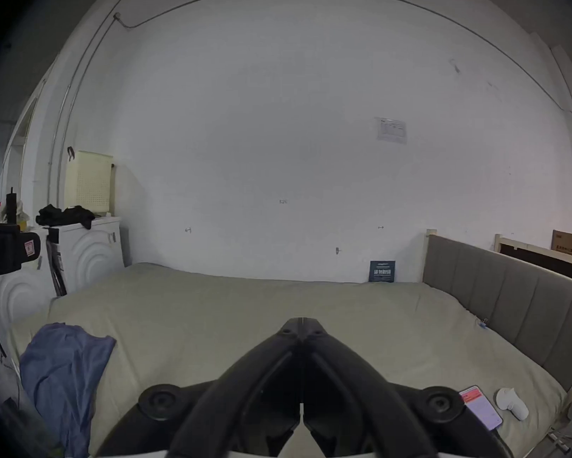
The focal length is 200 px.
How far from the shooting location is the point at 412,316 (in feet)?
2.197

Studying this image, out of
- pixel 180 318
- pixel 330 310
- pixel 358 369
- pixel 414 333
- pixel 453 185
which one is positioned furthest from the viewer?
pixel 453 185

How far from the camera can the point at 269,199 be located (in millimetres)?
1192

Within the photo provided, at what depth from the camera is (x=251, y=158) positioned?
1176mm

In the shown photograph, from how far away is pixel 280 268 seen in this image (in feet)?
4.026

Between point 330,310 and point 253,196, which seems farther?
point 253,196

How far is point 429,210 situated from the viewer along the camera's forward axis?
43.38 inches

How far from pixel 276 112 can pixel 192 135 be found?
59.1 cm

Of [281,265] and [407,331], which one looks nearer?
[407,331]

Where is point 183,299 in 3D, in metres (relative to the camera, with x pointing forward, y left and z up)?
(0.821, 0.478, -0.321)

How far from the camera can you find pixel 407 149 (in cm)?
107.6

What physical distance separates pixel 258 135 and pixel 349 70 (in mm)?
787

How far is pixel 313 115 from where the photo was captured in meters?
1.112

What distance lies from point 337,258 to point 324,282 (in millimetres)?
172

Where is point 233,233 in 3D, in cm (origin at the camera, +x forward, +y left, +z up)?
(123.3, 32.8, -2.9)

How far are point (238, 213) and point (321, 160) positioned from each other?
595 mm

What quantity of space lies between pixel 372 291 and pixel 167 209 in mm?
1413

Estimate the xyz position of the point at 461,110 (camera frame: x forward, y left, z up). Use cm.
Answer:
(97.5, -134.4, 95.8)

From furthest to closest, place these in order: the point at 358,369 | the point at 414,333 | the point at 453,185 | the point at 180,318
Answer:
1. the point at 453,185
2. the point at 180,318
3. the point at 414,333
4. the point at 358,369

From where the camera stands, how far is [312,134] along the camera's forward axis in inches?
44.37

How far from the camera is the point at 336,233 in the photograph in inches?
46.37

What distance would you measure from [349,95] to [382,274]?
3.905ft
